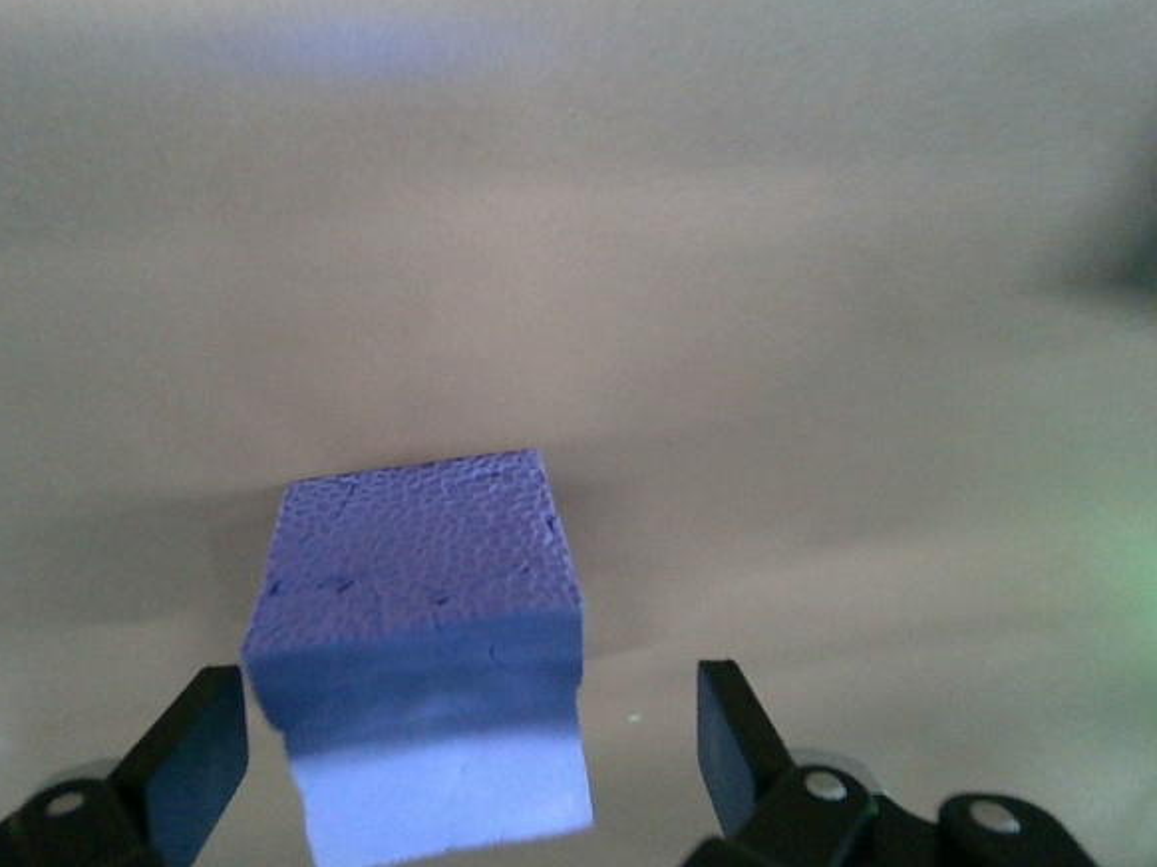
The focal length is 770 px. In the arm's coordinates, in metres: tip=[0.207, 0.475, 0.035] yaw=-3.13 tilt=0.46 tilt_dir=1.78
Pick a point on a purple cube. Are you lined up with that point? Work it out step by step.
Purple cube: at (422, 651)
Where the gripper would land: (474, 672)
Error right in the image ≈ -0.010 m
Error up in the image ≈ 0.024 m
Image right, in the arm's axes = (cos(yaw), sin(yaw)) = (cos(-3.13), sin(-3.13)) = (-1.000, -0.012)
Image up, in the arm's axes = (-sin(yaw), cos(yaw)) = (0.012, -1.000)
Move = error right × image right + error up × image up = -0.010 × (-1.000, -0.012) + 0.024 × (0.012, -1.000) = (0.010, -0.024) m
Target = tip + move = (0.207, 0.475) + (0.010, -0.024) = (0.217, 0.451) m
Length of the move = √(0.010² + (-0.024)²) = 0.026 m
Lined up (within 0.02 m)? 0.026 ≥ 0.02, so no
